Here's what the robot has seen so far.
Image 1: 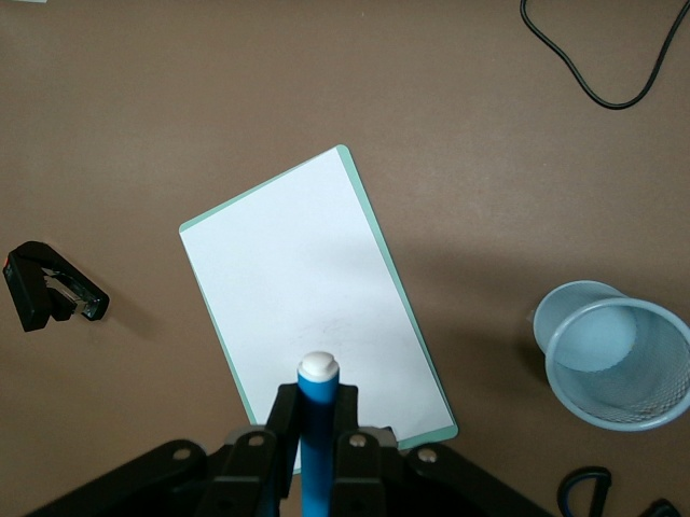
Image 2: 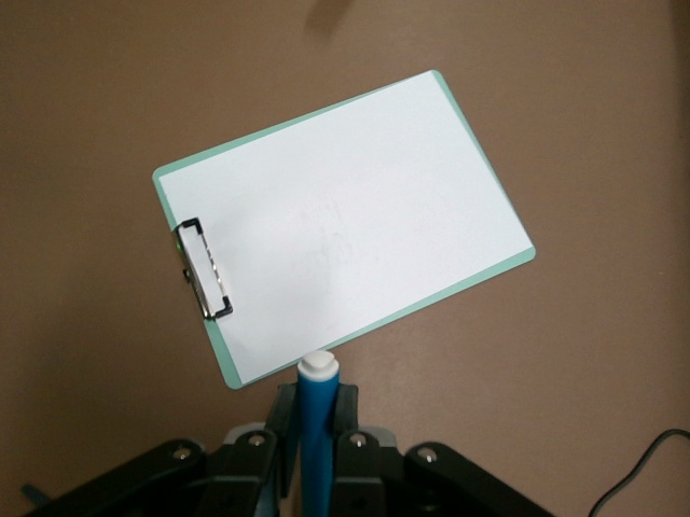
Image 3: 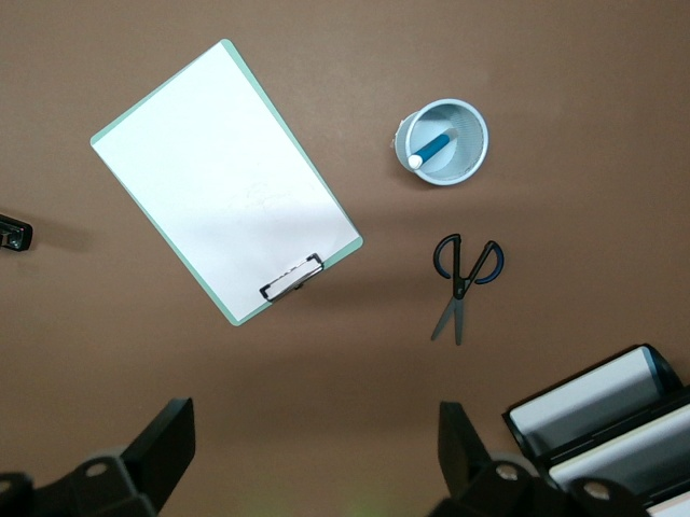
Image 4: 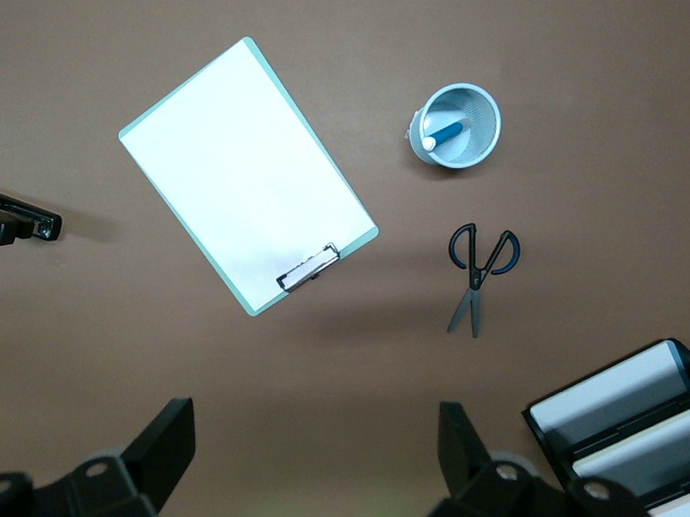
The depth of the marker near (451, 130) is 48.7 centimeters.
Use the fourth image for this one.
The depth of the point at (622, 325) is 59.7 centimeters.
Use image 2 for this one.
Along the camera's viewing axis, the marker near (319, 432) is 15.3 centimeters out.
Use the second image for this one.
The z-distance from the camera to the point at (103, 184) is 39.5 centimeters.
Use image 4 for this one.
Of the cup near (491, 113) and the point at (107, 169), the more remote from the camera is the point at (107, 169).
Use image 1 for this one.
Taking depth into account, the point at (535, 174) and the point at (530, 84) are 7.8 centimeters apart.
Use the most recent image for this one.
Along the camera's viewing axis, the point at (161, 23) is 53.2 centimeters out.
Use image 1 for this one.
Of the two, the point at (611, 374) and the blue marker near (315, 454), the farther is the point at (611, 374).
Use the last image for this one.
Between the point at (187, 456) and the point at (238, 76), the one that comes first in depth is the point at (187, 456).
